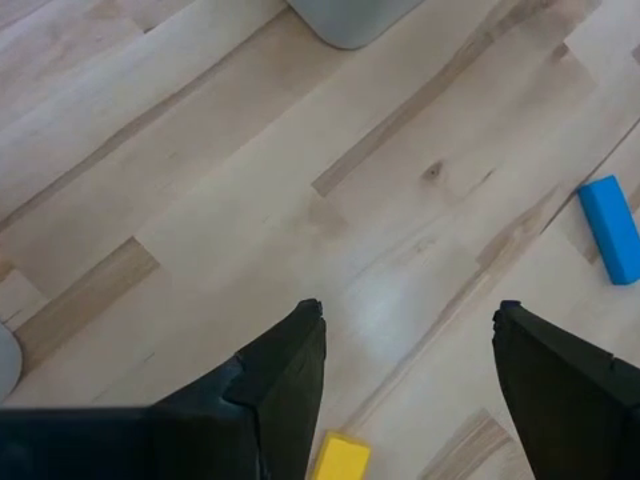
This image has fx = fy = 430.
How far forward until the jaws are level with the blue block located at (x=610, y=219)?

~19.1 centimetres

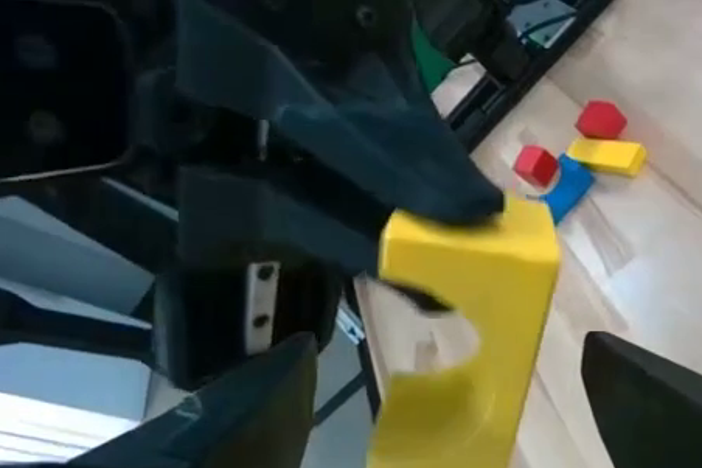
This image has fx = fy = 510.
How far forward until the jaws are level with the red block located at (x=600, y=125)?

~39.3 centimetres

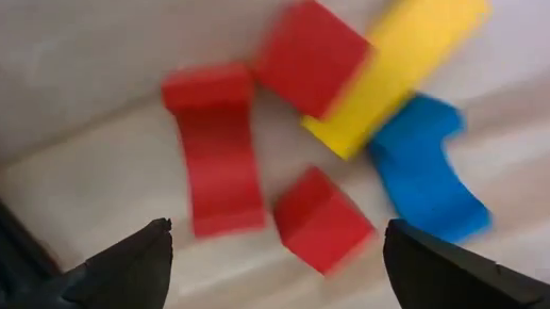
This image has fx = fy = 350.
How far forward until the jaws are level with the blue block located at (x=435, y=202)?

~4.0 centimetres

